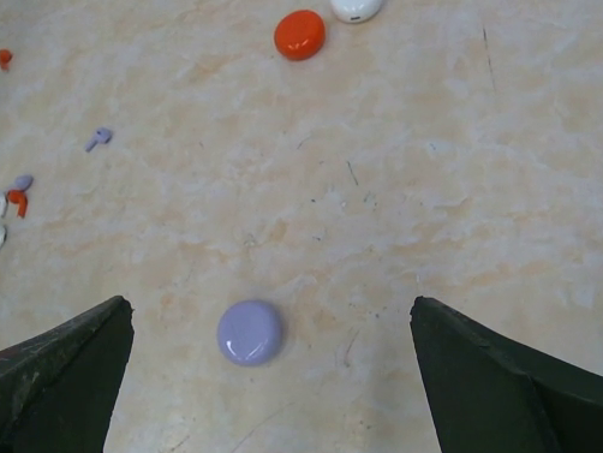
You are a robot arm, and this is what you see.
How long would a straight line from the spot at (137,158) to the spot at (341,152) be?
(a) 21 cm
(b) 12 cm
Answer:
a
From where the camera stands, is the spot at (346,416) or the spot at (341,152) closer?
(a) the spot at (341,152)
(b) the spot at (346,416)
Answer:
b
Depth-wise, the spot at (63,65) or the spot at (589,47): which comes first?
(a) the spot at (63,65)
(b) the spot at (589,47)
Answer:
b
